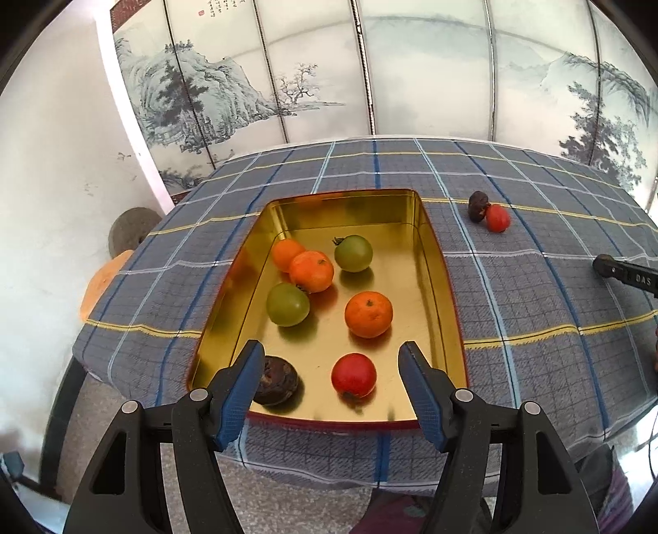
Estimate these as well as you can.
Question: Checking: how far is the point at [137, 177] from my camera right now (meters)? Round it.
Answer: About 1.26m from the camera.

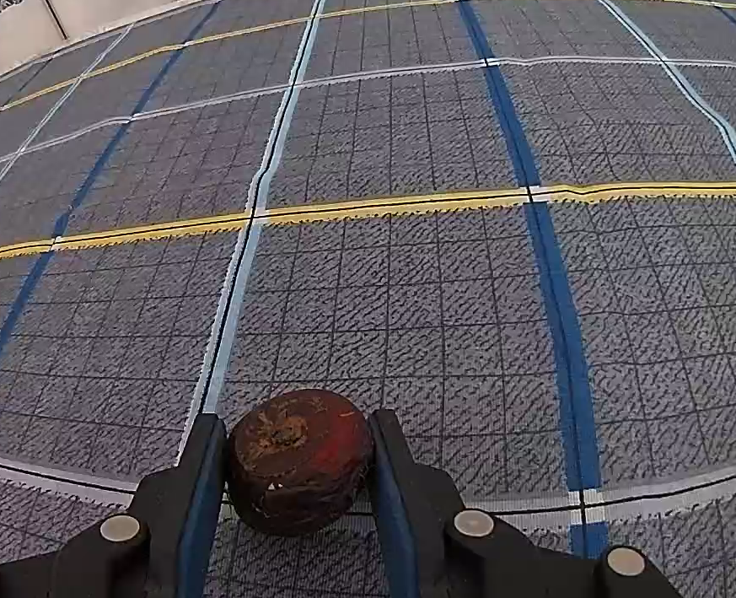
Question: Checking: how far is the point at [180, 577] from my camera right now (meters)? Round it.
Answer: About 0.07m from the camera.

